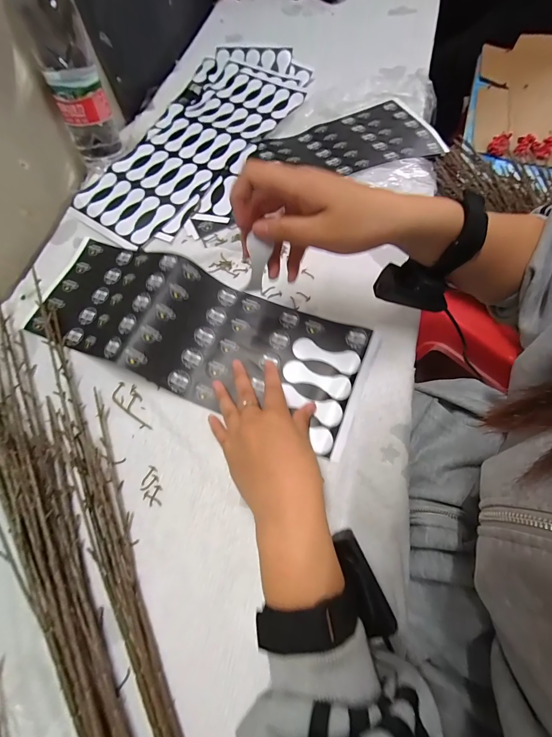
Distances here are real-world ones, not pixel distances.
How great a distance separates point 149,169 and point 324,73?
0.606m

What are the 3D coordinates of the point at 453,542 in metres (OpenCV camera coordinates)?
(0.161, 0.159, 0.294)

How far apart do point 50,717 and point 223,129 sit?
69.2 centimetres

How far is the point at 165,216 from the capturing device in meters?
0.434

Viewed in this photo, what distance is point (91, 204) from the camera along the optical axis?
44.6 centimetres

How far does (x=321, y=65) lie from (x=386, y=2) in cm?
16.2

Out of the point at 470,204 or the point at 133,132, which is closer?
the point at 470,204

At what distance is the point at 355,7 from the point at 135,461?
971 mm

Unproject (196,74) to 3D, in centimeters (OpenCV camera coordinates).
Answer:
(-14.8, -54.8, 60.1)

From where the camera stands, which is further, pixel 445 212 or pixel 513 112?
pixel 513 112

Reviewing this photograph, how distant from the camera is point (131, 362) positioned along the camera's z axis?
1.074 feet

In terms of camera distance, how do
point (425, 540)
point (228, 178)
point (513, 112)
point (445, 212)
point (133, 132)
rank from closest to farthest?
1. point (445, 212)
2. point (425, 540)
3. point (228, 178)
4. point (133, 132)
5. point (513, 112)

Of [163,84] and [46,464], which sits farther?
[163,84]

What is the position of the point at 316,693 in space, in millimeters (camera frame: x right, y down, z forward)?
(23, 185, 183)

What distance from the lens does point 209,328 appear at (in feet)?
1.215

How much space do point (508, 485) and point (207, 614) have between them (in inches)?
10.06

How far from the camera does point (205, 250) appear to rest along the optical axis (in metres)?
0.414

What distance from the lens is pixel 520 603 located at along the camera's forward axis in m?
0.183

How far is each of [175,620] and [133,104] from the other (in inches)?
29.60

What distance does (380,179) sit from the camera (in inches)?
16.81

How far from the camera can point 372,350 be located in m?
0.346

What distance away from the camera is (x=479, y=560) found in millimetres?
210

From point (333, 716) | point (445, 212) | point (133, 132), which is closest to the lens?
point (333, 716)
